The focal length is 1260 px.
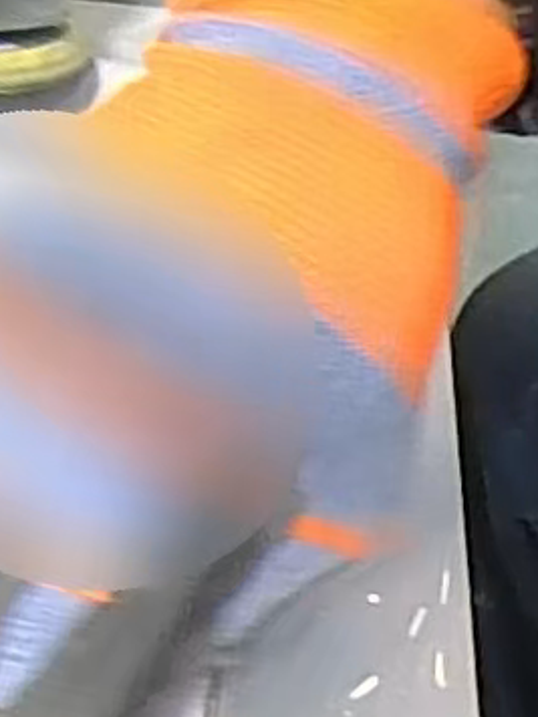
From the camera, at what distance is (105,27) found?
1.645 feet

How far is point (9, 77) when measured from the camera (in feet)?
1.362

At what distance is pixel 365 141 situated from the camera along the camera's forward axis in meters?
0.212

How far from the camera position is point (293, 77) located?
213 mm

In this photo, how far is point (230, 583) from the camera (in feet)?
0.716

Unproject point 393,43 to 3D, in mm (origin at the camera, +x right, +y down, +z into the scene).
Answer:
(21, -54, 214)

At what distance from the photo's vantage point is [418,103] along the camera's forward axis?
0.216 meters

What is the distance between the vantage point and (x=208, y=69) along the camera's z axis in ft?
0.726

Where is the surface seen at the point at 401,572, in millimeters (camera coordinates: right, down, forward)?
(28, 45, 273)

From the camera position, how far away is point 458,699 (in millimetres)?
251

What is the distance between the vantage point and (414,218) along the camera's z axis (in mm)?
213

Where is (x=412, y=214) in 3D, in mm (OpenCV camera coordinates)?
(24, -25, 213)
